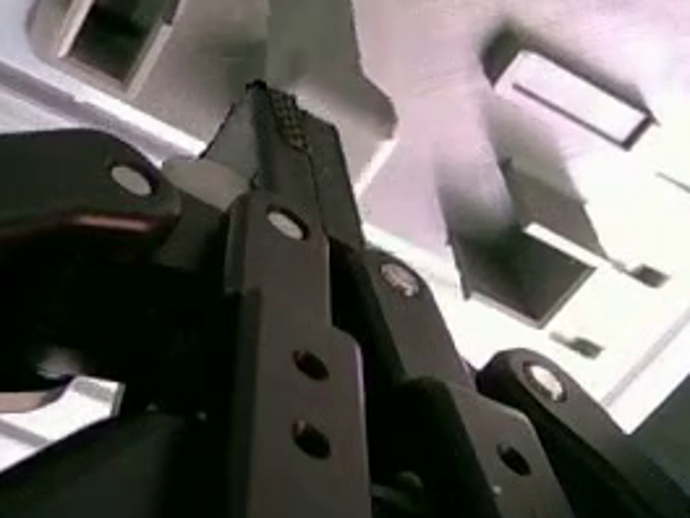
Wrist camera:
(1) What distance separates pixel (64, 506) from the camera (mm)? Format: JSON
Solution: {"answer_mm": 76}
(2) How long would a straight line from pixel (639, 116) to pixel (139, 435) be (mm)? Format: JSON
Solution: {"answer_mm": 303}
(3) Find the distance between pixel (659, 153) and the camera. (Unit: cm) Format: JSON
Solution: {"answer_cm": 38.0}
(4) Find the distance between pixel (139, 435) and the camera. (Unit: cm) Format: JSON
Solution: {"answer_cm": 8.8}
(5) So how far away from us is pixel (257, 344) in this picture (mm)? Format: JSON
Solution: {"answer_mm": 96}
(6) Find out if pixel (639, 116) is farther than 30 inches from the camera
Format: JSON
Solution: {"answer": false}
